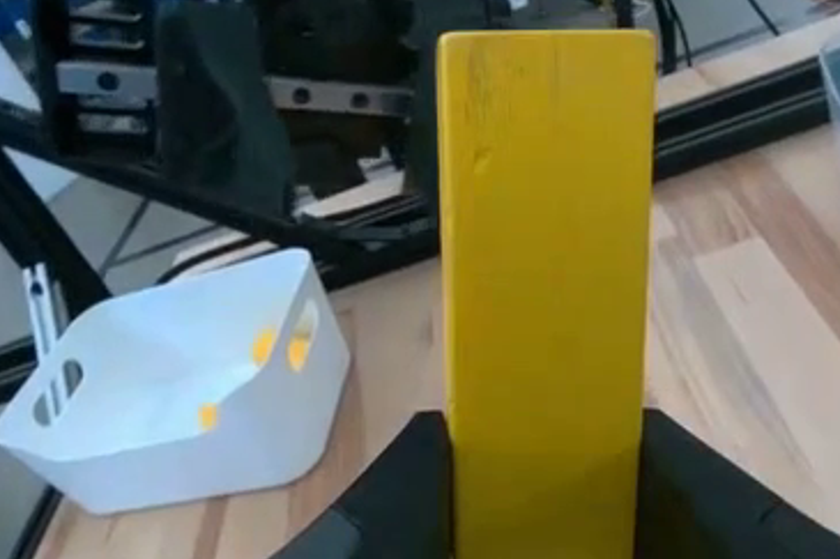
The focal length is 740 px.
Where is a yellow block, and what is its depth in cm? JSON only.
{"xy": [541, 88], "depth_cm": 8.6}
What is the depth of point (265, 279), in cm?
49.9
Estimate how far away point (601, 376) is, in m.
0.091
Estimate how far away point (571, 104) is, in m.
0.086
